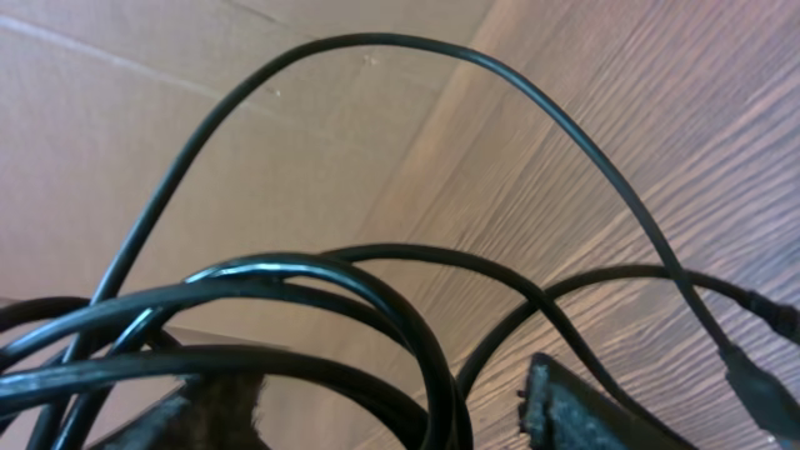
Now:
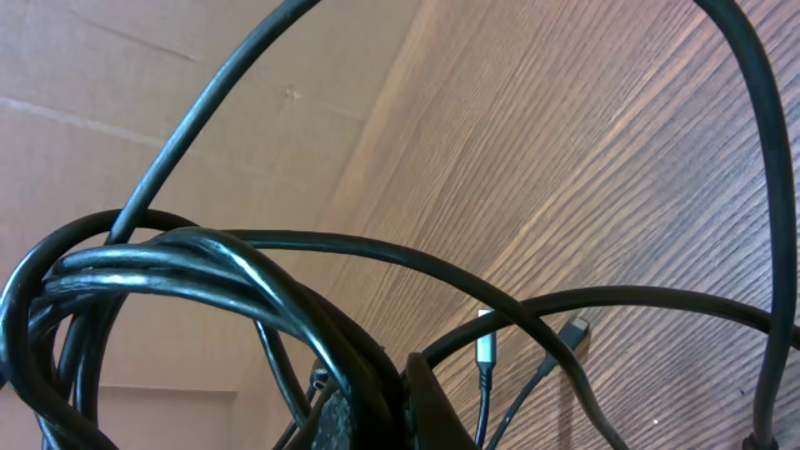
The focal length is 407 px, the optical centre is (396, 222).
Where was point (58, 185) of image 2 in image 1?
[148, 139]
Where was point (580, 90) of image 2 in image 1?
[708, 66]
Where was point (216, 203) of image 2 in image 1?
[288, 166]
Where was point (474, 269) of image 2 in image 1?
[554, 254]
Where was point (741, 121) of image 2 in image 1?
out of view
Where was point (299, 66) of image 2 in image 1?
[380, 32]
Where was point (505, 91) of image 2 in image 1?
[610, 66]
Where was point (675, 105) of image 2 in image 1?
out of view
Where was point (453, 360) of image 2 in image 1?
[524, 344]
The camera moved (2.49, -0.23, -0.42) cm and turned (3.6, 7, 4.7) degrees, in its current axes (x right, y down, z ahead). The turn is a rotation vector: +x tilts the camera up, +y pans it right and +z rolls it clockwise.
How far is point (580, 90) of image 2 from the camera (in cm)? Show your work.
In image 1: (708, 66)
Lens distortion: small
Without the rotation = (708, 66) rotated by (-3.6, -7, -4.7) degrees = (619, 85)
Disparity in x = 619 − 580 = 39 px
Pixels from centre = 619 − 396 = 223 px
Depth = (focal length × move right − pixels from centre × move ahead) / disparity = (407 × 2.49 − 223 × (-0.42)) / 39 = (1013.43 − (-93.66)) / 39 = 1107.09 / 39 = 28.4 cm
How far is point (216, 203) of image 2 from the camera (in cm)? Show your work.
In image 1: (288, 166)
Lens distortion: small
Without the rotation = (288, 166) rotated by (-3.6, -7, -4.7) degrees = (230, 201)
Disparity in x = 230 − 216 = 14 px
Pixels from centre = 230 − 396 = -166 px
Depth = (focal length × move right − pixels from centre × move ahead) / disparity = (407 × 2.49 − (-166) × (-0.42)) / 14 = (1013.43 − 69.72) / 14 = 943.71 / 14 = 67.4 cm
